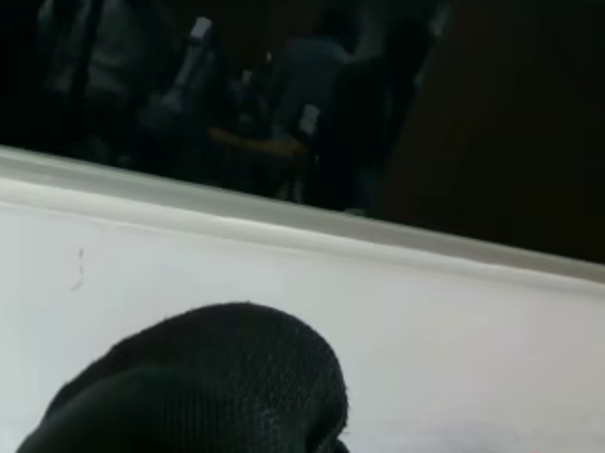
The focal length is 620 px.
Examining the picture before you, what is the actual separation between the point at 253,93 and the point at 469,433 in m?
0.52

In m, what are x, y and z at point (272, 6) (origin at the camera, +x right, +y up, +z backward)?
(-0.026, 0.184, -0.525)

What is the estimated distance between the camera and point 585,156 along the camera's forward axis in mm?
749

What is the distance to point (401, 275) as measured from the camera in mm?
621

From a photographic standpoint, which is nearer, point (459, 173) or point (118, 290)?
point (118, 290)

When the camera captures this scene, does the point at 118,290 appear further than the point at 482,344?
No

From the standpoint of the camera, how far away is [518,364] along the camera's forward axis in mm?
761

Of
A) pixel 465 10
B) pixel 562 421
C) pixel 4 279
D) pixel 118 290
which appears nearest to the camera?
pixel 4 279

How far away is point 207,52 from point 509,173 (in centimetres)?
37.9

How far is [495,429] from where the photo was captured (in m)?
0.80

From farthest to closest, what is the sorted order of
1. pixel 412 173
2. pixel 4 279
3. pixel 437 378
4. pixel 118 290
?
pixel 437 378 → pixel 412 173 → pixel 118 290 → pixel 4 279

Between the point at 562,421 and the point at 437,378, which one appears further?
the point at 562,421

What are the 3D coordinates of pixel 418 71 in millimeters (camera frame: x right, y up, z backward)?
(112, 151, -610)

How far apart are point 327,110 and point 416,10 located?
123 mm

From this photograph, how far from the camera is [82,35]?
47.3cm

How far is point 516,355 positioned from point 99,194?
537 mm

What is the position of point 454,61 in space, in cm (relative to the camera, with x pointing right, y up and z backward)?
(15.0, 16.3, -62.1)

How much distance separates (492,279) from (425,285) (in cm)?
8.9

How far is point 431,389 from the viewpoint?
2.343 feet

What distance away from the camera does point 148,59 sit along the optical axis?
0.50 meters

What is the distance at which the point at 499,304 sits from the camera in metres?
0.70

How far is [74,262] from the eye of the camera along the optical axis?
0.47 m

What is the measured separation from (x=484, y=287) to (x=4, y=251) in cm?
48.0
